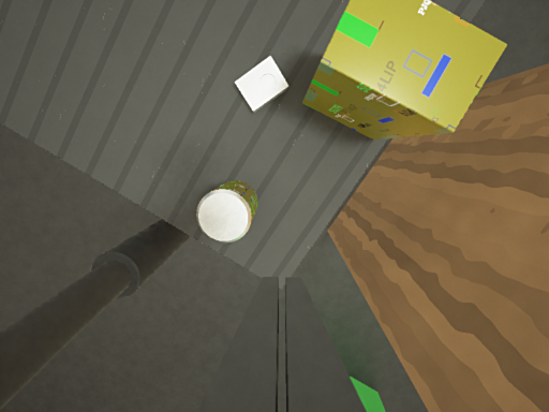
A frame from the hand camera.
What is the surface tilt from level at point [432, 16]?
0 degrees

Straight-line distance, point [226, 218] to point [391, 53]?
25.2 centimeters

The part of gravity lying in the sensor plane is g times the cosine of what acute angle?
78 degrees

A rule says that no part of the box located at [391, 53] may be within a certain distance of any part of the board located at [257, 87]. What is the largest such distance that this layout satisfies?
2.9 centimeters

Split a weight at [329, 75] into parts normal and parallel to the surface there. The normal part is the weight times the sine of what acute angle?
0 degrees

